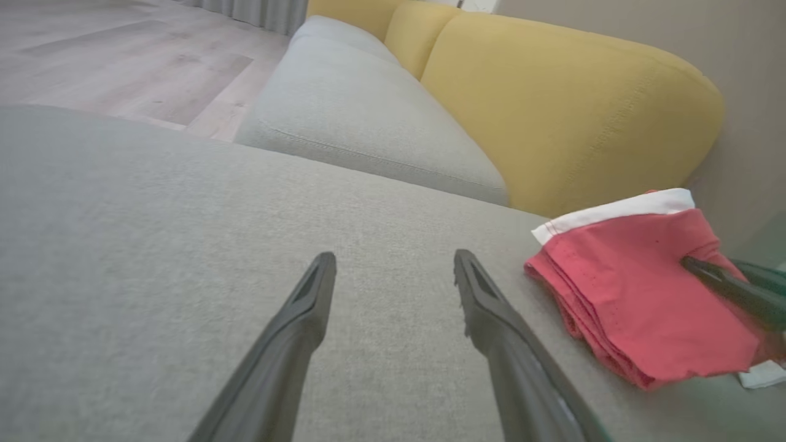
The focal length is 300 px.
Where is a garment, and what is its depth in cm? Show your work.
Pixel: (638, 294)
Edges: (620, 217), (664, 383)
Span in pixels = √((664 − 620)² + (383 − 217)²) = 172 px
Physical span ≈ 12.5 cm
Distance from the camera = focal length × physical span / span in pixels = 300 × 12.5 / 172 = 21.8 cm
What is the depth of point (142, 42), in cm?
152.5
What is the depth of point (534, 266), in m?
0.258
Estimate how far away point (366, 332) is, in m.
0.187
